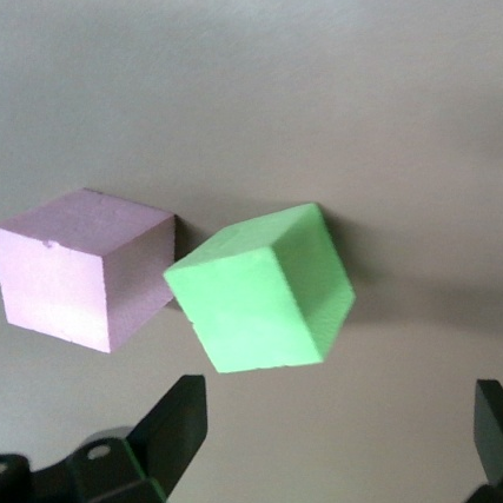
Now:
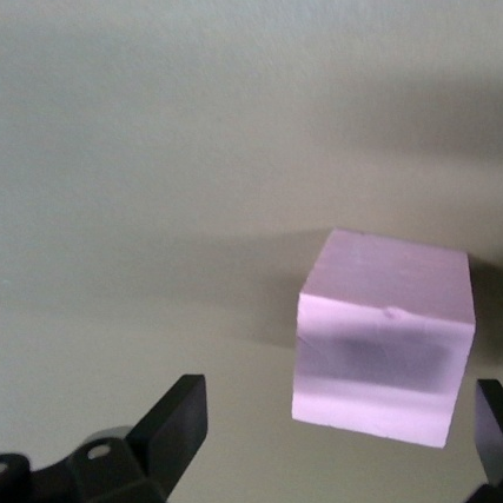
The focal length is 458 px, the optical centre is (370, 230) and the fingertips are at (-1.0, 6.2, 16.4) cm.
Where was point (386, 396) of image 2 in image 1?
[62, 309]
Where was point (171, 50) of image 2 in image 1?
out of view
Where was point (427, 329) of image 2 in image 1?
[72, 257]
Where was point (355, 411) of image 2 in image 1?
[46, 320]
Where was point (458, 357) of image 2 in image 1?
[97, 281]
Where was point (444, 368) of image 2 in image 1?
[91, 289]
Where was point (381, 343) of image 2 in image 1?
[47, 267]
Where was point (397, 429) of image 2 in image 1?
[77, 336]
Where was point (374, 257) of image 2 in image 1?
[86, 209]
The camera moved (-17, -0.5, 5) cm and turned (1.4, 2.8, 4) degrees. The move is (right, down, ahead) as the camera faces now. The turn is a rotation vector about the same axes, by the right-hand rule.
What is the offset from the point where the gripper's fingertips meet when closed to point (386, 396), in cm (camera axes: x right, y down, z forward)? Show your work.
In image 1: (62, 309)
Lens distortion: small
With the camera's turn undone = (62, 309) rotated by (-1.4, -2.8, -4) degrees = (34, 347)
Disparity in x = 34 − 386 = -352 px
Pixels from centre = 34 − 370 = -336 px
Depth = (focal length × move right − pixels from centre × move ahead) / disparity = (458 × (-17) − (-336) × 5) / (-352) = (-7786 − (-1680)) / (-352) = -6106 / (-352) = 17.3 cm
Right of the camera = (x − centre x) × depth / focal length = (386 − 370) × 17.3 / 458 = 0.6 cm
Down from the camera = (y − centre y) × depth / focal length = (396 − 230) × 17.3 / 458 = 6.3 cm
From the fingertips = (right, down, depth) − fingertips = (0.6, 6.3, 17.3) − (-1.0, 6.2, 16.4) = (1.6, 0.1, 0.9) cm
Is that point where the fingertips would close? maybe
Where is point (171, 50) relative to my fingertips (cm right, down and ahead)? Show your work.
In image 1: out of view, so can't triangulate
Estimated depth ≈ 18.8 cm
Right of the camera = (x − centre x) × depth / focal length = (171 − 370) × 18.8 / 458 = -8.2 cm
Down from the camera = (y − centre y) × depth / focal length = (50 − 230) × 18.8 / 458 = -7.4 cm
From the fingertips = (right, down, depth) − fingertips = (-8.2, -7.4, 18.8) − (-1.0, 6.2, 16.4) = (-7.2, -13.6, 2.4) cm
Is that point where the fingertips would close? no
